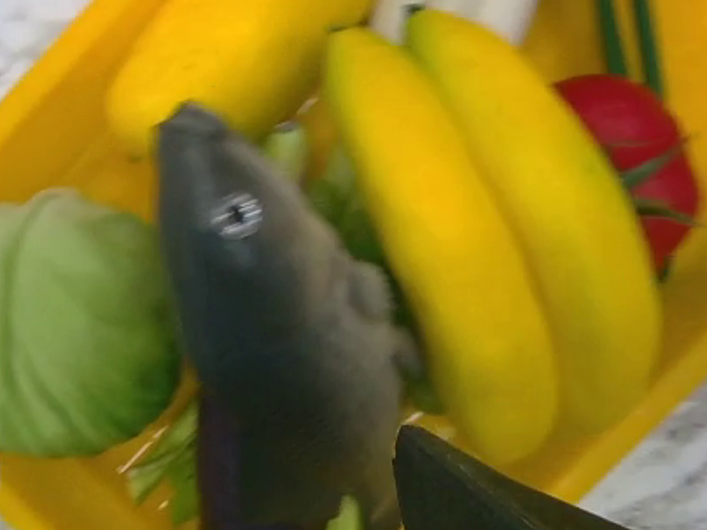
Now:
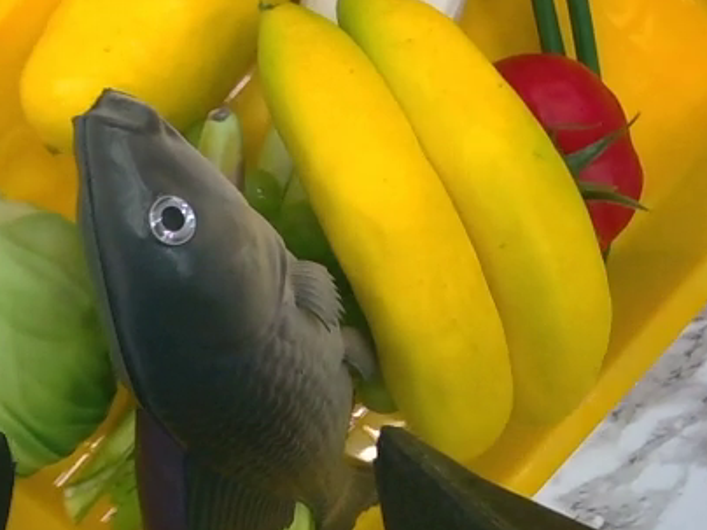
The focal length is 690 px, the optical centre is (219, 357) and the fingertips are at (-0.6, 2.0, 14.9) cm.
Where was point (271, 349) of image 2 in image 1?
[320, 339]
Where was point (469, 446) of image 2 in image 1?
[511, 449]
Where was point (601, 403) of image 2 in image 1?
[649, 414]
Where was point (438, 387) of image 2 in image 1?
[482, 388]
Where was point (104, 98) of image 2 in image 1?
[182, 110]
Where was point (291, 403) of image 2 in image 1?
[339, 392]
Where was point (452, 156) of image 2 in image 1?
[504, 170]
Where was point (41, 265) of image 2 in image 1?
[118, 260]
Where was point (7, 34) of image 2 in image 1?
[98, 53]
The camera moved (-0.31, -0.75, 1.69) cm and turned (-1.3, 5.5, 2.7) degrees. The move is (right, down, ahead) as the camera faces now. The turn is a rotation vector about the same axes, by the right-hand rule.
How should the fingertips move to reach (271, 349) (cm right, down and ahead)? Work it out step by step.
Match in image 1: (320, 339)
Lens distortion: small
Corrected for the turn = (320, 339) rotated by (1.3, -5.5, -2.7) degrees = (252, 320)
Parallax in y = 320 − 349 = -29 px
Pixels from centre = 320 − 357 = -37 px
Depth = (focal length × move down − pixels from centre × move ahead) ÷ parallax = (690 × (-0.75) − (-37) × 1.69) ÷ (-29) = (-517.5 − (-62.53)) ÷ (-29) = -454.97 ÷ (-29) = 15.7 cm
Right of the camera = (x − centre x) × depth ÷ focal length = (271 − 219) × 15.7 ÷ 690 = 1.2 cm
Down from the camera = (y − centre y) × depth ÷ focal length = (349 − 357) × 15.7 ÷ 690 = -0.2 cm
Offset = (right, down, depth) − fingertips = (1.2, -0.2, 15.7) − (-0.6, 2.0, 14.9) = (1.8, -2.2, 0.8) cm
Is that point where the fingertips would close? no
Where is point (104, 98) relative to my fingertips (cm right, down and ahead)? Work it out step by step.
Match in image 1: (182, 110)
Lens distortion: small
Corrected for the turn = (182, 110) rotated by (1.3, -5.5, -2.7) degrees = (102, 93)
Parallax in y = 93 − 98 = -5 px, too small to triangulate
Estimated depth ≈ 13.8 cm
Right of the camera = (x − centre x) × depth ÷ focal length = (104 − 219) × 13.8 ÷ 690 = -2.3 cm
Down from the camera = (y − centre y) × depth ÷ focal length = (98 − 357) × 13.8 ÷ 690 = -5.2 cm
Offset = (right, down, depth) − fingertips = (-2.3, -5.2, 13.8) − (-0.6, 2.0, 14.9) = (-1.7, -7.2, -1.1) cm
Is that point where the fingertips would close? no
